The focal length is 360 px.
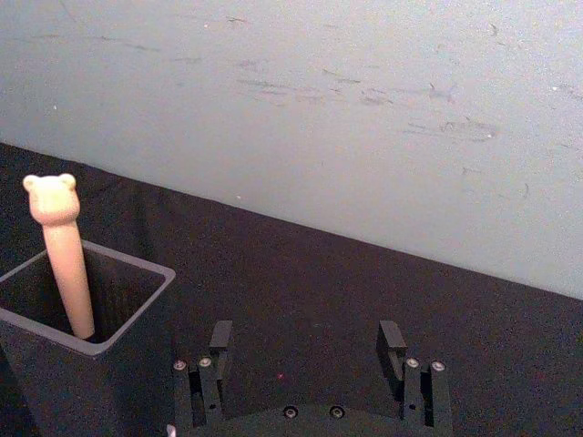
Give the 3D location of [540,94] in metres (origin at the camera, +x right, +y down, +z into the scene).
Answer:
(0.230, -0.114, 0.325)

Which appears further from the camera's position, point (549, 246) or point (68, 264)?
point (549, 246)

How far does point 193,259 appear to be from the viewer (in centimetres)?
37.1

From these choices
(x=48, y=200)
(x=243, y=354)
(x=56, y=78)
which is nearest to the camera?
(x=48, y=200)

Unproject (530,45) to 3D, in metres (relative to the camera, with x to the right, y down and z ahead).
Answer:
(0.211, -0.151, 0.311)

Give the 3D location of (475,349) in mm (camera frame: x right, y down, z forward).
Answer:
(165, 116, 316)

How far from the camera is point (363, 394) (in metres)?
0.265

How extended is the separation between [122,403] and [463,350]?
0.913 ft

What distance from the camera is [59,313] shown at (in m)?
0.180

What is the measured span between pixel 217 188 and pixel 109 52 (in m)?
0.209

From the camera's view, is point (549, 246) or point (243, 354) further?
point (549, 246)

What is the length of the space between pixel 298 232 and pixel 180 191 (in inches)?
7.21

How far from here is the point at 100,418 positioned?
152 millimetres

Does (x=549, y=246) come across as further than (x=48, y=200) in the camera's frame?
Yes

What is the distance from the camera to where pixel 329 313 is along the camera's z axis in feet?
1.082

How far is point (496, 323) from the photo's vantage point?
0.345 m

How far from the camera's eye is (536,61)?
31.5cm

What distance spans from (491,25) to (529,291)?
0.278 metres

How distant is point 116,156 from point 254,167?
213mm

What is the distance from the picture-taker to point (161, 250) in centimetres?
37.6

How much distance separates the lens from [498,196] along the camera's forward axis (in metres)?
0.377

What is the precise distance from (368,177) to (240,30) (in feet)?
0.693

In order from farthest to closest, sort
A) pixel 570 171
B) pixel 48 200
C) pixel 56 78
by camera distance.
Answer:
pixel 56 78 → pixel 570 171 → pixel 48 200
